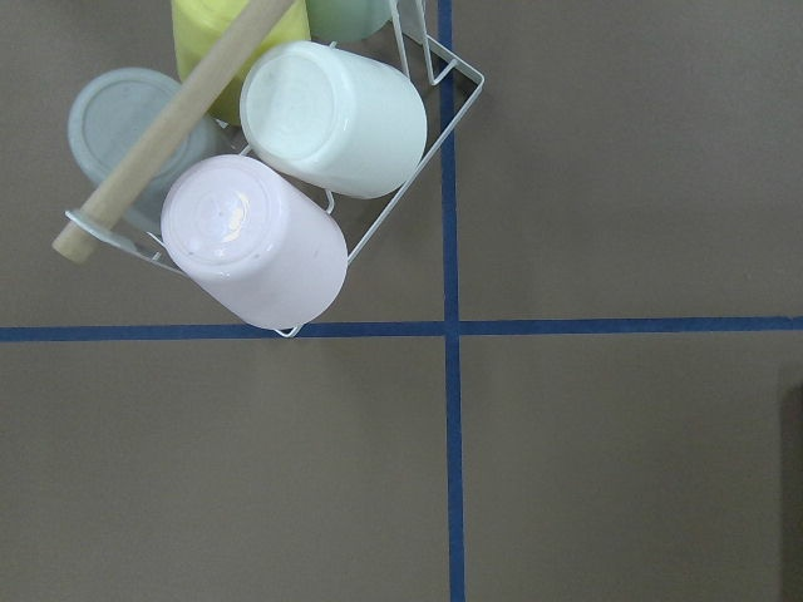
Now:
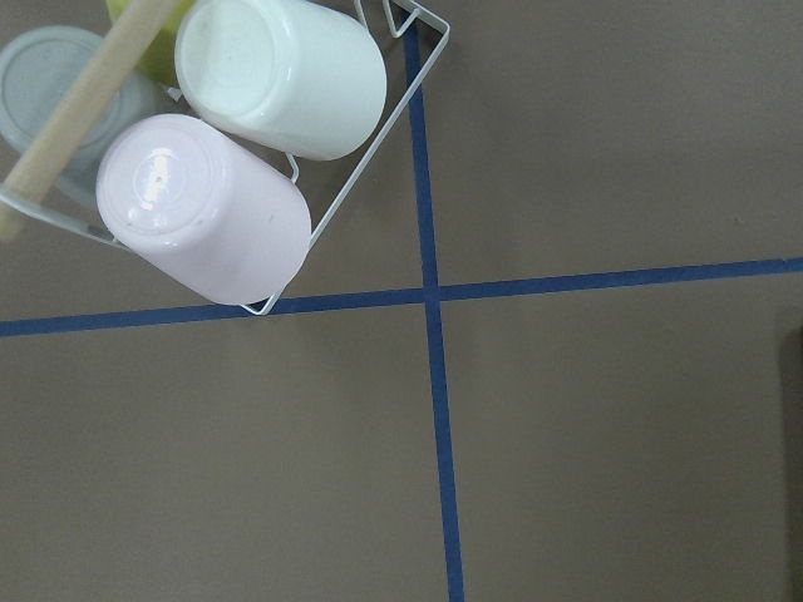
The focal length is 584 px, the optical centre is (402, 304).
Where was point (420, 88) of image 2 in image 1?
[453, 133]
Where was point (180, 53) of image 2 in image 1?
[245, 100]
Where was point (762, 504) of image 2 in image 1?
[758, 552]
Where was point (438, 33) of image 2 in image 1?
[473, 83]
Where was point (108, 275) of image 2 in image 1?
[145, 290]
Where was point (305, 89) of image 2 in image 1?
[358, 139]
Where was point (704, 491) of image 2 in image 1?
[703, 535]
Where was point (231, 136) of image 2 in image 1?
[285, 176]
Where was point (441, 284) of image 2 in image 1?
[461, 318]
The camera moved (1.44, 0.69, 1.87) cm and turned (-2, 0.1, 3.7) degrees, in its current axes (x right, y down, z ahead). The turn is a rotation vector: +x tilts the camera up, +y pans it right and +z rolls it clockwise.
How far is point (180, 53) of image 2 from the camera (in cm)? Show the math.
In image 1: (245, 100)
Lens distortion: small
Corrected for the turn = (245, 100) rotated by (2, -0.1, -3.7) degrees = (228, 88)
Disparity in x = 228 − 180 = 48 px
Pixels from centre = 228 − 402 = -174 px
Depth = (focal length × move right − pixels from centre × move ahead) ÷ disparity = (584 × 1.44 − (-174) × 1.87) ÷ 48 = (840.96 − (-325.38)) ÷ 48 = 1166.34 ÷ 48 = 24.3 cm
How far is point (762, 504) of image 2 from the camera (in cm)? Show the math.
In image 1: (758, 552)
Lens distortion: small
Corrected for the turn = (758, 552) rotated by (2, -0.1, -3.7) degrees = (766, 505)
Disparity in x = 766 − 762 = 4 px, too small to triangulate
Depth by eye ≈ 37.6 cm
